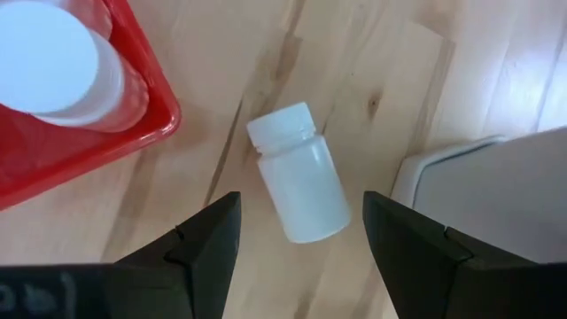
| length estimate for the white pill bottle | 7 cm |
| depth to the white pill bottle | 15 cm |
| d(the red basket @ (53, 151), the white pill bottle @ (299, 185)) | 13 cm |
